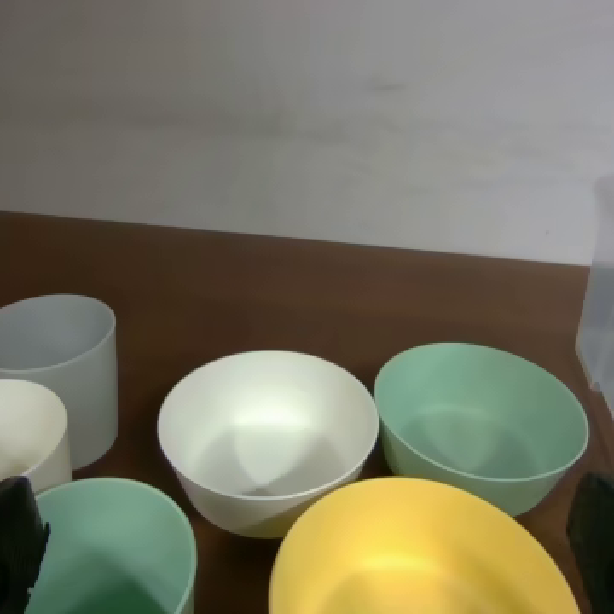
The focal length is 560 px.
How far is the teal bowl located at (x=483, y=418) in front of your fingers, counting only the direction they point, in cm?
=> 22.8 centimeters
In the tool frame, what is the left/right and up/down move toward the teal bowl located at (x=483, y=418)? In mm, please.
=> Right 114 millimeters, down 156 millimeters
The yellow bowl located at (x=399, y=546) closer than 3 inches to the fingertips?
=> No
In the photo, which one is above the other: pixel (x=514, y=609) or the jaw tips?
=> The jaw tips
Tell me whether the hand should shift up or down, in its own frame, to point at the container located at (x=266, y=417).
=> Down
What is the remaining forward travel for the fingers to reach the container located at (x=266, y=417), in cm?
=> 21.8 centimeters
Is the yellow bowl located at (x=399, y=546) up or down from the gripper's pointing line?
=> Down
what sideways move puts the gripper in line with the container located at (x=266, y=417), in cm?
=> Left 2.9 centimeters
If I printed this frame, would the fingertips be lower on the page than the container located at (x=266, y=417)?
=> Yes
